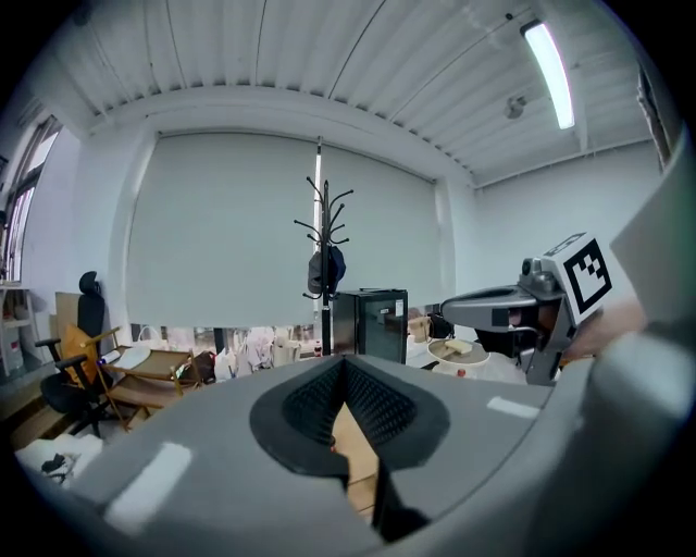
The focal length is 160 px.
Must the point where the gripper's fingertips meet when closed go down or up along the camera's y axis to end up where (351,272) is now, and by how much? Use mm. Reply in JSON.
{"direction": "up", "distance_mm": 80}

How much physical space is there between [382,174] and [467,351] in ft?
7.015

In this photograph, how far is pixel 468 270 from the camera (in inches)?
83.13

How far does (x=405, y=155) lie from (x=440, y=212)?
3.175 ft

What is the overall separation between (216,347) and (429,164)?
3.205 metres

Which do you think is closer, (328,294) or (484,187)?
(328,294)

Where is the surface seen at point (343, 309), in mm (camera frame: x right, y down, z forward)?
(-15, 233, 1099)

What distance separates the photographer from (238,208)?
119.7 centimetres

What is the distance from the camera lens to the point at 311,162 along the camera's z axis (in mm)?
1451

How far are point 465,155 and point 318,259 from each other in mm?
2782

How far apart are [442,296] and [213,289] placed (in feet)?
8.677

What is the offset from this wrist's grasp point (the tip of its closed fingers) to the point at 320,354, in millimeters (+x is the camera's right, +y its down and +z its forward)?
(-217, 605, 1174)

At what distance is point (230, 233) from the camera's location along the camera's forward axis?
1172 mm

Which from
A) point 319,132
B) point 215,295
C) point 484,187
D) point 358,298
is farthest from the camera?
point 484,187

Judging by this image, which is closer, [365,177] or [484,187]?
[365,177]

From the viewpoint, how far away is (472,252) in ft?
7.183

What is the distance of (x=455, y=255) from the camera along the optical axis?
1.976m

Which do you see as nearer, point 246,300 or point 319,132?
point 246,300

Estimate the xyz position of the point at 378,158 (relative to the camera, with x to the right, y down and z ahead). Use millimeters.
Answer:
(415, -1445, 1756)

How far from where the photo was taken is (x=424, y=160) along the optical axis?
1827 millimetres

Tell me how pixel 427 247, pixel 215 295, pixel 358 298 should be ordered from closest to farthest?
1. pixel 358 298
2. pixel 215 295
3. pixel 427 247

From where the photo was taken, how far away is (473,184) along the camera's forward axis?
2.271 m

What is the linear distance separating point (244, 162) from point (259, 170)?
17.3cm

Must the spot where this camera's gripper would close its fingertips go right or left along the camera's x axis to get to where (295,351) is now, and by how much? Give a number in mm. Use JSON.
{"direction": "left", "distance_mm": 406}

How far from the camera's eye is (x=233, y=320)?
3.825 feet

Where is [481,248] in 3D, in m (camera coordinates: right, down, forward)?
(2.341, -0.461, 2.343)

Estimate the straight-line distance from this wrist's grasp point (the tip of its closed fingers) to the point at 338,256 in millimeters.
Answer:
868
